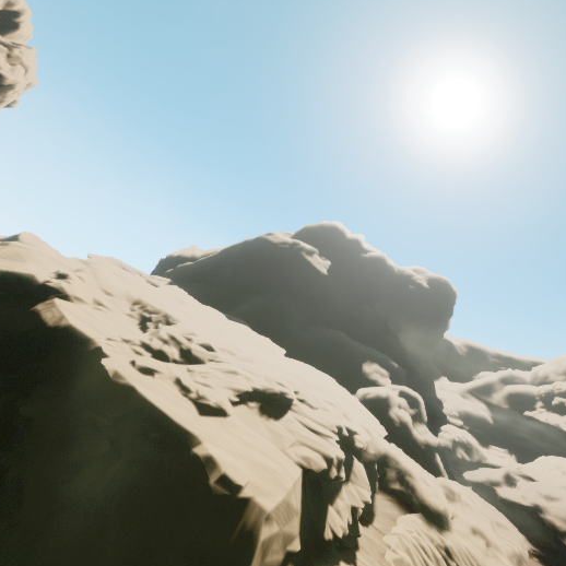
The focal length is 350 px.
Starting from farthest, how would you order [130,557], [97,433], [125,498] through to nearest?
[97,433]
[125,498]
[130,557]

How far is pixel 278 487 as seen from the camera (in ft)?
40.1

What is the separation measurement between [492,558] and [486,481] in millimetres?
22039

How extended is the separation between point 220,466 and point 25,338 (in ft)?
33.9

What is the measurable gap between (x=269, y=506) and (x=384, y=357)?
118 ft

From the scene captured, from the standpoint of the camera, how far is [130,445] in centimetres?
1205

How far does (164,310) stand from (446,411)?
6018cm

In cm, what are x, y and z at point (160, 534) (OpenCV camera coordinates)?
(-359, 741, 1019)

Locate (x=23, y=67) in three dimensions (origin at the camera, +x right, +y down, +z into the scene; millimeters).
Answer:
(-38310, -31845, 54618)

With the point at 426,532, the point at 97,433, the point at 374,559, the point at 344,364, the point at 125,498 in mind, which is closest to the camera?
the point at 125,498

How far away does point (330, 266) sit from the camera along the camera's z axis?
58.5 metres

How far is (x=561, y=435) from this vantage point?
174ft

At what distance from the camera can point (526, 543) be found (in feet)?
98.7

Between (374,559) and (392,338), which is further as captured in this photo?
(392,338)

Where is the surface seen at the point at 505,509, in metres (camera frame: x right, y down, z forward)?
(24.23, 24.71, 36.23)

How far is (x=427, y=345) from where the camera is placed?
59332mm

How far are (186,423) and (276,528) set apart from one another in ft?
15.4

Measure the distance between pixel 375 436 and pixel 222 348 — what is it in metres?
12.1

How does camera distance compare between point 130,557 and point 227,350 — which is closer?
point 130,557

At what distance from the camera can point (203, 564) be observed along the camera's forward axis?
9873 millimetres

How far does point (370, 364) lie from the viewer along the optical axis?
42.6 metres

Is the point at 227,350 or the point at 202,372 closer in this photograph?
the point at 202,372

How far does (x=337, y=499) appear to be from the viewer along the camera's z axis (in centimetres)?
1618
